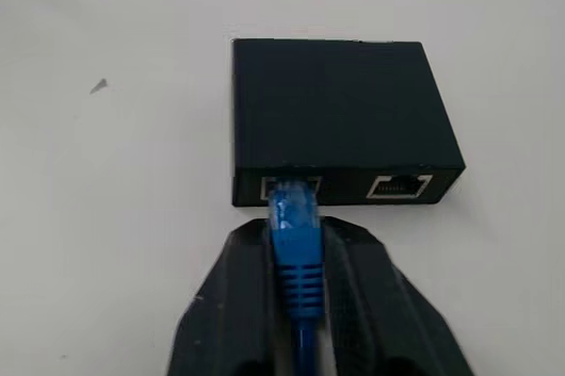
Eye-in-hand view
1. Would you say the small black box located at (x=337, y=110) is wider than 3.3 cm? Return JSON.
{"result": true}
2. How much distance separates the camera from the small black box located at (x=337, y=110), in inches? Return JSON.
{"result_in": 4.2}
